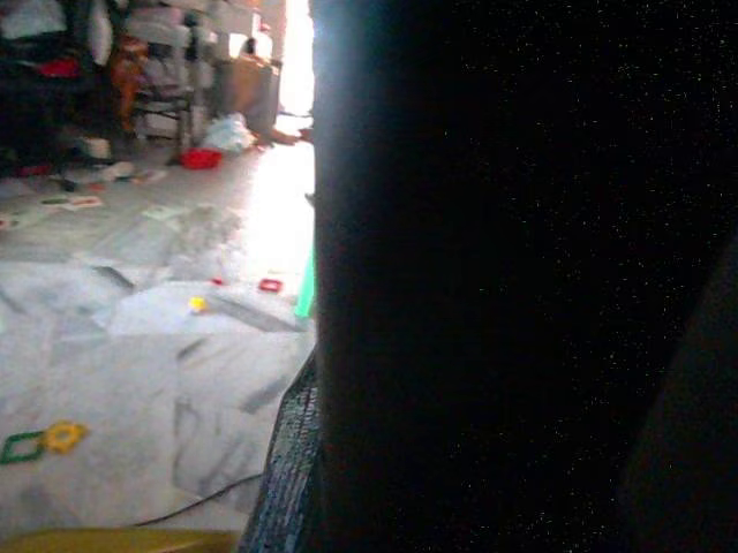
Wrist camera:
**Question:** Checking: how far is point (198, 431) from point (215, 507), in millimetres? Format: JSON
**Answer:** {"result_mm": 192}

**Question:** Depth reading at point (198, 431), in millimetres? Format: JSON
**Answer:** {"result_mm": 1028}

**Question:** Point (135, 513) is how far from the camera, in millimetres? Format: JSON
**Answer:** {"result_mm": 856}

